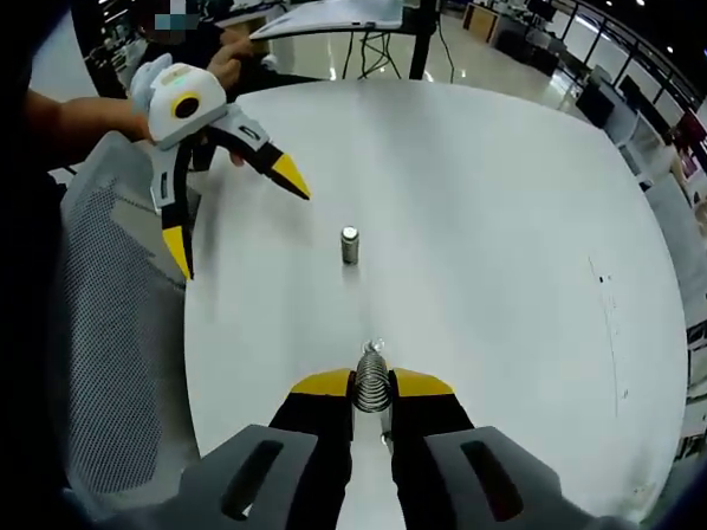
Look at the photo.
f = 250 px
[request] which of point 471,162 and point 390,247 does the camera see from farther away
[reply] Point 471,162.
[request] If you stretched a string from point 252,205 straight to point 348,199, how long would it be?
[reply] About 11.9 centimetres.
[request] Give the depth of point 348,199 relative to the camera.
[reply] About 28.9 centimetres.
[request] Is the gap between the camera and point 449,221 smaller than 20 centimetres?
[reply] No.
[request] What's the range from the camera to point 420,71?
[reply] About 48.3 centimetres.
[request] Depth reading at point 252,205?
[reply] About 28.7 centimetres.
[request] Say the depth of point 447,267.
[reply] About 25.6 centimetres.
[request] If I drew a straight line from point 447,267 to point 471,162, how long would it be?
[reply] About 18.2 centimetres.
